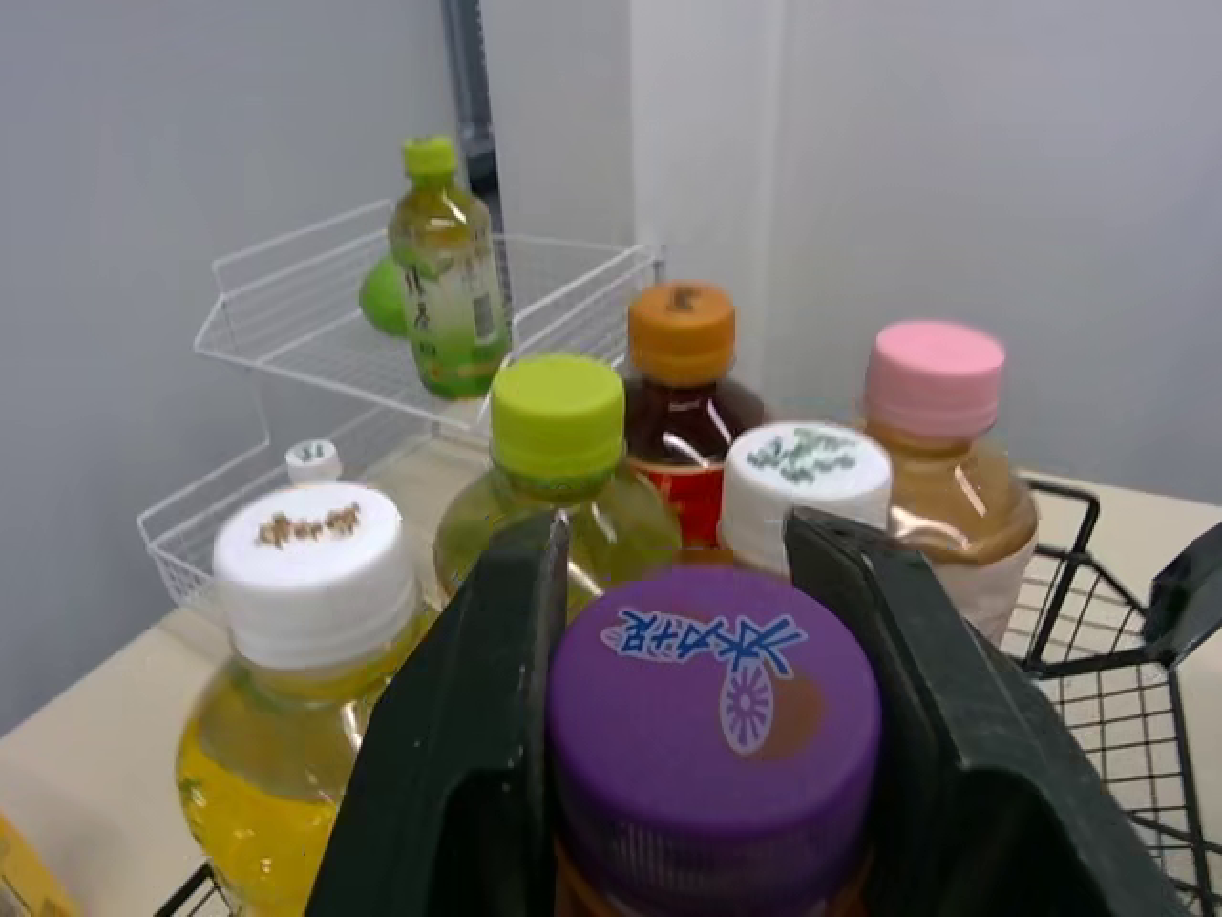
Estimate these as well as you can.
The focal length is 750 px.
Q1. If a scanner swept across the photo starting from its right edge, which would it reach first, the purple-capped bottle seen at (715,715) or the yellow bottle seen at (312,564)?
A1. the purple-capped bottle

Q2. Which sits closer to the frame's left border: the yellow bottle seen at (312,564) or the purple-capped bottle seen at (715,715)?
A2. the yellow bottle

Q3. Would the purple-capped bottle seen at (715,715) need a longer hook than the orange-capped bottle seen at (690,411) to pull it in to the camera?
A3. no

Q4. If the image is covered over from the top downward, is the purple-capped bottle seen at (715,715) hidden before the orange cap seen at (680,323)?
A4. no

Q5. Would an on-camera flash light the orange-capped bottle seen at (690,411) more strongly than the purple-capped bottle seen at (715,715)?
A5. no

